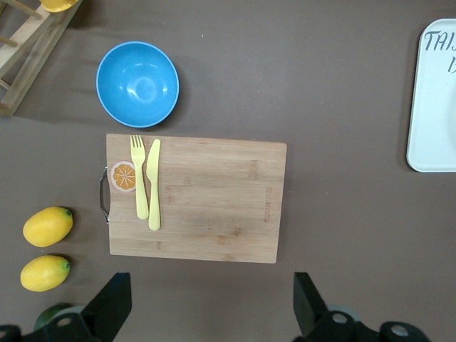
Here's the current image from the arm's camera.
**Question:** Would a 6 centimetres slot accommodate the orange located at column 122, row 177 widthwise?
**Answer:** yes

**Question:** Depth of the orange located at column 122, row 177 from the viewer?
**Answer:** 50.8 centimetres

